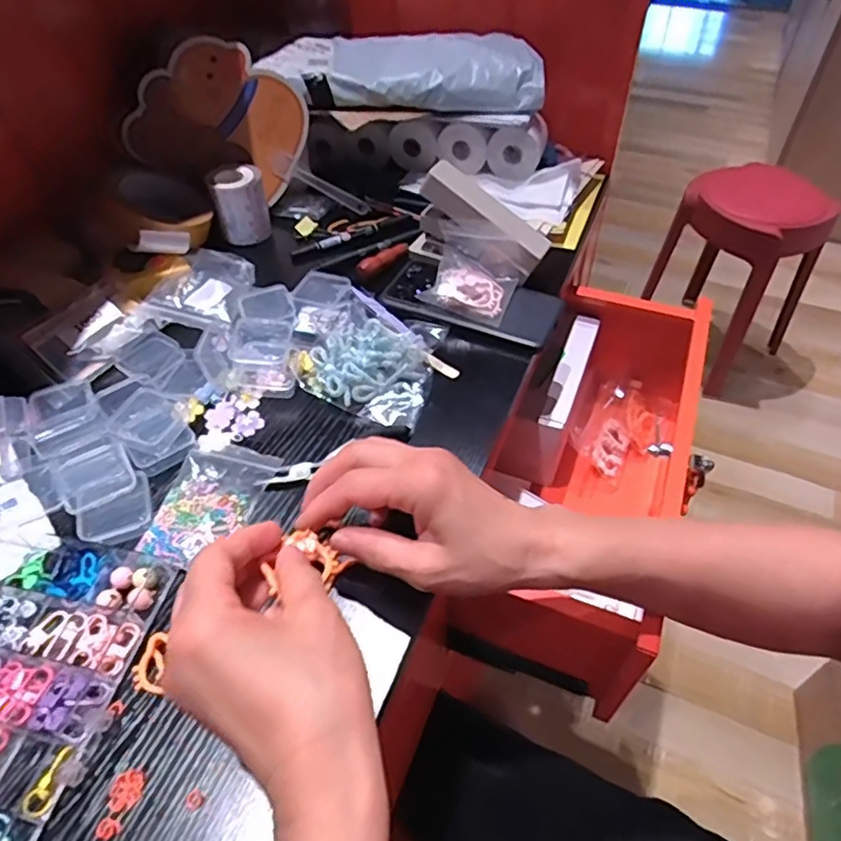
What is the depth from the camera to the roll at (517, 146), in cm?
66.8
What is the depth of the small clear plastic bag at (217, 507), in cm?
41.3
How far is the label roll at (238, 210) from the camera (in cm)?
62.7
